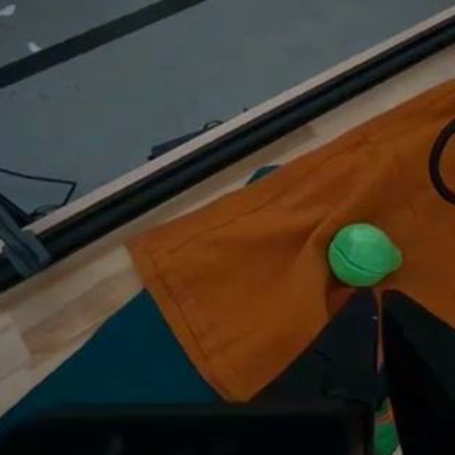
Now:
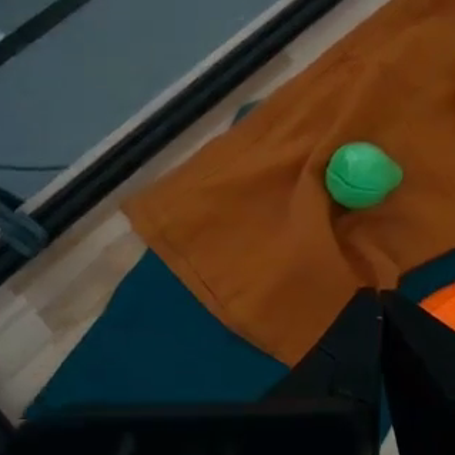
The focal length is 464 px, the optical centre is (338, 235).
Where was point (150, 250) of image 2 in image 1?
[145, 290]
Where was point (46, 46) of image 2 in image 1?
[78, 66]
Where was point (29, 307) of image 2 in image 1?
[12, 326]
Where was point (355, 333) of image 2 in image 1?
on the gripper
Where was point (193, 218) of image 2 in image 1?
[194, 267]
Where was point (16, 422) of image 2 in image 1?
out of view
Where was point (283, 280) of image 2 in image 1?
[270, 343]
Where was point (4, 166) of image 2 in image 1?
[8, 170]
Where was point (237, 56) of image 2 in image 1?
[266, 122]
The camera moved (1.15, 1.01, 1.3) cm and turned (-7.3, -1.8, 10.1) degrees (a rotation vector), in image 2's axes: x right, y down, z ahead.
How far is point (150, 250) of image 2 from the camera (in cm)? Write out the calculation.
Match in image 1: (145, 290)
Lens distortion: small
Without the rotation = (145, 290) rotated by (7.3, 1.8, -10.1) degrees = (171, 262)
Shift in x = 171 - 150 = 21 px
Pixels from centre = 171 - 338 = -167 px
Depth = (focal length × move right - pixels from centre × move ahead) / shift = (464 × 1.15 - (-167) × 1.3) / 21 = (533.6 - (-217.1)) / 21 = 750.7 / 21 = 35.7 cm
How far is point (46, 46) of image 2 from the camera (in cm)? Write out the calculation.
Match in image 1: (78, 66)
Lens distortion: small
Without the rotation = (78, 66) rotated by (7.3, 1.8, -10.1) degrees = (53, 49)
Shift in x = 53 - 46 = 7 px, too small to triangulate
Depth ≈ 135.7 cm
